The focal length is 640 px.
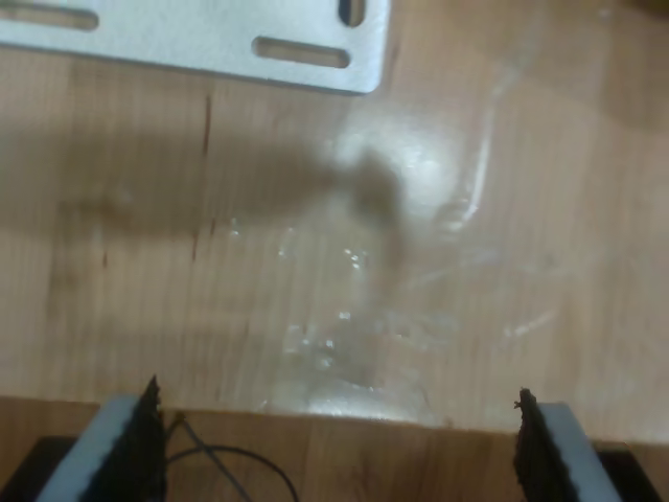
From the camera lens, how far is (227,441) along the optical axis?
21.8cm

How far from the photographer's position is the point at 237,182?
20.8 centimetres

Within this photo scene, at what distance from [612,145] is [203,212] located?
0.473ft

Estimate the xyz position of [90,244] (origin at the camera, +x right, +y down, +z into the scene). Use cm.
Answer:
(-8.0, -0.1, 20.4)

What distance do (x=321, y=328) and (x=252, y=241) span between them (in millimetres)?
39

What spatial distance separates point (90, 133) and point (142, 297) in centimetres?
5.4

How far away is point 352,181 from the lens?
8.44 inches

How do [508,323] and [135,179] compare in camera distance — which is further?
[508,323]

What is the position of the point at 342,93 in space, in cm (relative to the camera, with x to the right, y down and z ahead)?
(0.0, -5.1, 20.9)

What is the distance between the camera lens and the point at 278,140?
208 millimetres

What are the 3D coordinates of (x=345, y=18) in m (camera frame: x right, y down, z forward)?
(0.001, -0.073, 0.201)

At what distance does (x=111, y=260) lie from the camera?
0.675 ft

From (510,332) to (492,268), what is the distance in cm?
2.5

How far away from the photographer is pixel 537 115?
0.726 ft

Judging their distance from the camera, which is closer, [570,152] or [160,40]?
[160,40]

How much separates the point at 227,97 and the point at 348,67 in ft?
0.131

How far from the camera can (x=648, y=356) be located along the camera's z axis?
241mm

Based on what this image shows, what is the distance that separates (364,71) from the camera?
0.204 m

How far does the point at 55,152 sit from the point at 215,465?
0.378ft

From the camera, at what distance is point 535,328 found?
232 millimetres

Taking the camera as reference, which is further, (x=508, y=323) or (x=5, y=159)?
(x=508, y=323)
